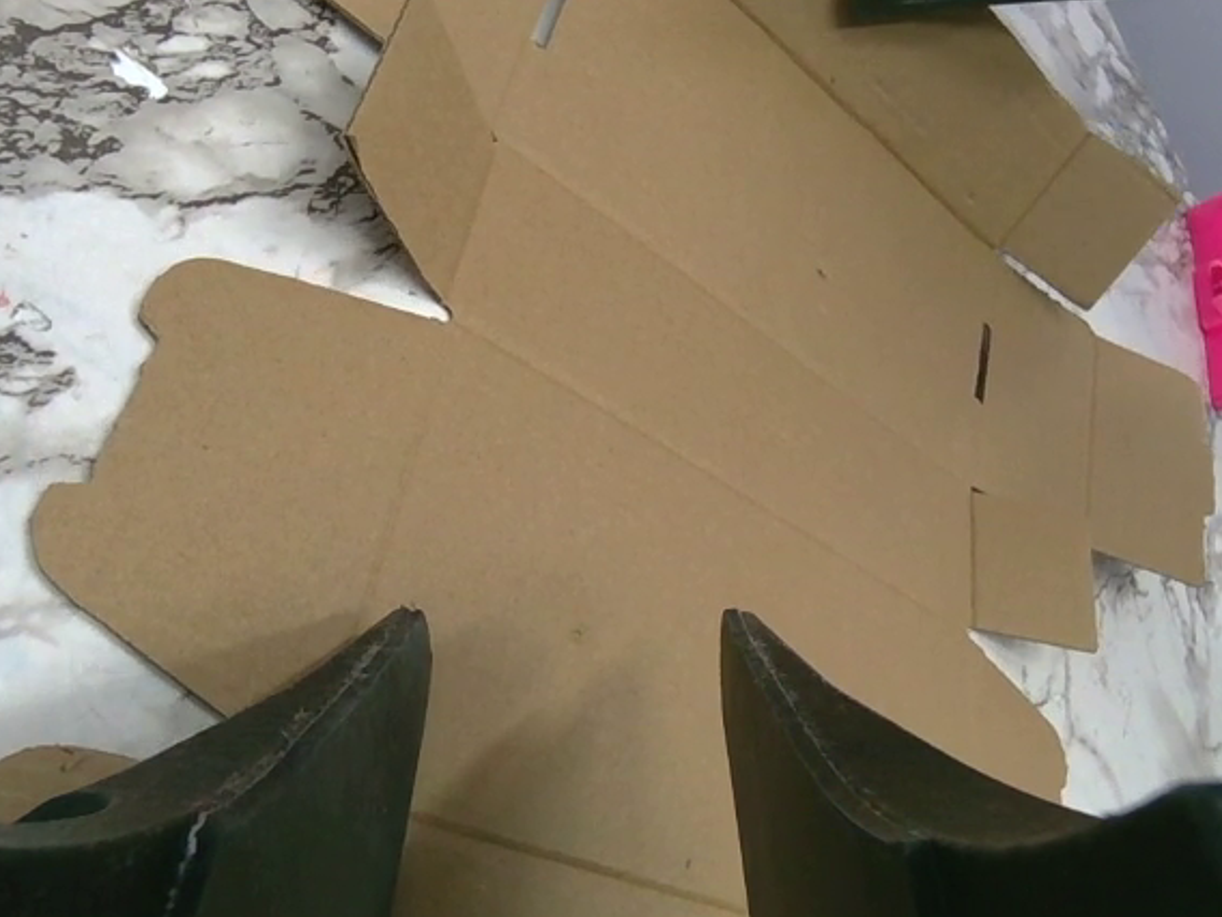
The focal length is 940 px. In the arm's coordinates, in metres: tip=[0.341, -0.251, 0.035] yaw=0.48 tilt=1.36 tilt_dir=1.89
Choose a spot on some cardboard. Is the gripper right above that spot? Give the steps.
Cardboard: pixel (749, 403)
Where the gripper would land: (498, 660)
Offset right in the picture ≈ 0.066 m
Offset up in the picture ≈ 0.076 m
Picture right, in the arm's axes = (cos(yaw), sin(yaw)) = (cos(0.48), sin(0.48)) = (0.887, 0.462)
Picture up, in the arm's axes = (-sin(yaw), cos(yaw)) = (-0.462, 0.887)
Move = offset right * picture right + offset up * picture up = 0.066 * (0.887, 0.462) + 0.076 * (-0.462, 0.887) = (0.023, 0.098) m
New position = tip + move = (0.341, -0.251) + (0.023, 0.098) = (0.364, -0.153) m
Distance to move = sqrt(0.023^2 + 0.098^2) = 0.101 m
Lined up (within 0.02 m)? 0.101 >= 0.02, so no
